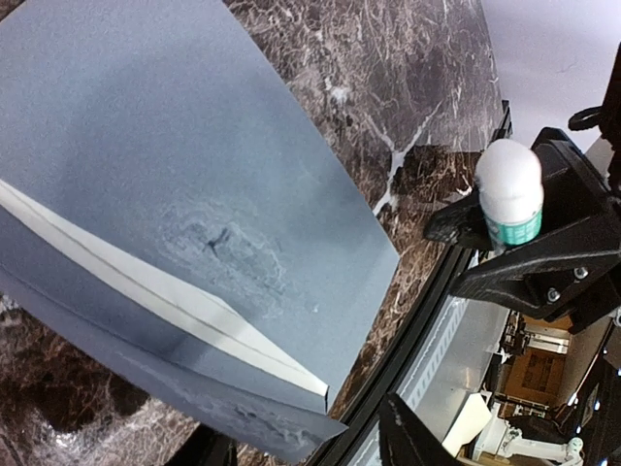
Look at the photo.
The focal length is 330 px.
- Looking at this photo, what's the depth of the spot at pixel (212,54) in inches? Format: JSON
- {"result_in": 4}
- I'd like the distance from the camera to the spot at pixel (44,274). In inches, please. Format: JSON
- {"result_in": 3}
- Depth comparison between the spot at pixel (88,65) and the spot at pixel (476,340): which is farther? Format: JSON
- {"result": "spot at pixel (476,340)"}
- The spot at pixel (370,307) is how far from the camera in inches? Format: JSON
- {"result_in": 8}
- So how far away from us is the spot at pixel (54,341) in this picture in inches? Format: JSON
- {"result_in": 3}
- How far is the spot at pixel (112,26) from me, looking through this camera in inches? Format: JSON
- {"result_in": 3}
